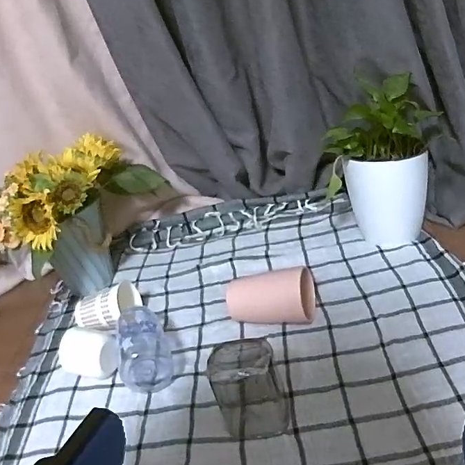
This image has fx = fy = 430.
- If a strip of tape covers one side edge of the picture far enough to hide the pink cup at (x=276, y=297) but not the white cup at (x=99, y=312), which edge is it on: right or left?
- right
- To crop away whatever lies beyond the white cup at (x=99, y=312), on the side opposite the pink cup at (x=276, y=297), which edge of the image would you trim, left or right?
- left
